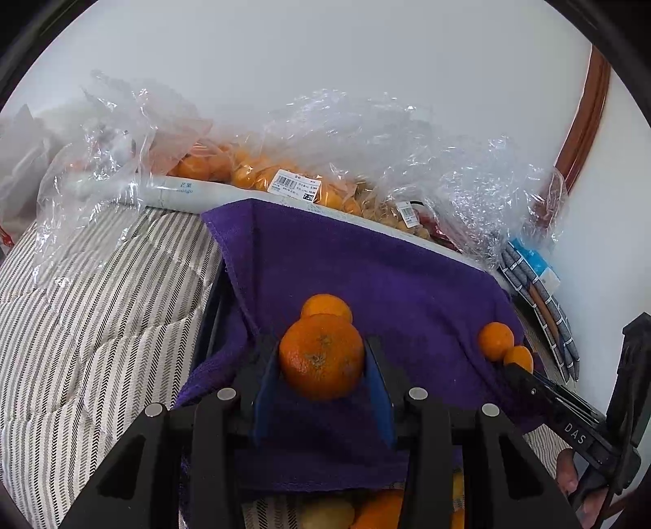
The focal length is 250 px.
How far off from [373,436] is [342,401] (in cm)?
3.0

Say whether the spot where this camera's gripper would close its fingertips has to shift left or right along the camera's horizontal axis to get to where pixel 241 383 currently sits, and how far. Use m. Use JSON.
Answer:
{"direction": "left", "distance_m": 0.028}

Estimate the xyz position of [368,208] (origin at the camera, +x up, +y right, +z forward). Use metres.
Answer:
(0.095, 0.060, 0.308)

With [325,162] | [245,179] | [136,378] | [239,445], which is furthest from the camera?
[325,162]

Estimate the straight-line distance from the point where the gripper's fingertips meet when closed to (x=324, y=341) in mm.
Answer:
27

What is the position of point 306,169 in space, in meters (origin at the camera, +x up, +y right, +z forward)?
(0.143, -0.019, 0.294)

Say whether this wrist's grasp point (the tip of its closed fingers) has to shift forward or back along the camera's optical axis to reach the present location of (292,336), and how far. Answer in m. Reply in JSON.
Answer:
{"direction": "back", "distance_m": 0.022}

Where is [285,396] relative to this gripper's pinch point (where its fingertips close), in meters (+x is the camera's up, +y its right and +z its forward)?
(-0.031, -0.021, 0.001)

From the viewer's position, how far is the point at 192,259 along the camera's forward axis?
186 mm

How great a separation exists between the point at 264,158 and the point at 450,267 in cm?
26.6

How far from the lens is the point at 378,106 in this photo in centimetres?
29.3

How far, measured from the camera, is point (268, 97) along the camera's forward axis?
27.0 cm

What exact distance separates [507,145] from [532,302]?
9.83 inches

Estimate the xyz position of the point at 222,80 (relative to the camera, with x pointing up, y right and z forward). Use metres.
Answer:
(0.280, -0.138, 0.242)

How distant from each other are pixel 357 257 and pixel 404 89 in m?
0.290

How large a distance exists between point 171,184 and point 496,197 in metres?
0.409

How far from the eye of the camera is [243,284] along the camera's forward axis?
15.5 centimetres

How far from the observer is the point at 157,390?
11.0cm

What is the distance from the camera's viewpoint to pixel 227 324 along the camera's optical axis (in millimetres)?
132

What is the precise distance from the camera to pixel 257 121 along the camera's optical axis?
28.0cm

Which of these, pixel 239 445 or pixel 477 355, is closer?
pixel 239 445

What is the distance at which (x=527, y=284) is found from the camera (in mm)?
308

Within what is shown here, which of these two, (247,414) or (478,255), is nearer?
(247,414)

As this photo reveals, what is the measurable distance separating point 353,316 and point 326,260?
0.195 feet

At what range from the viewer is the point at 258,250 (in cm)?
19.5

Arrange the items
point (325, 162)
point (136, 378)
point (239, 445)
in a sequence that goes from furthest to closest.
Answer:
point (325, 162) → point (136, 378) → point (239, 445)
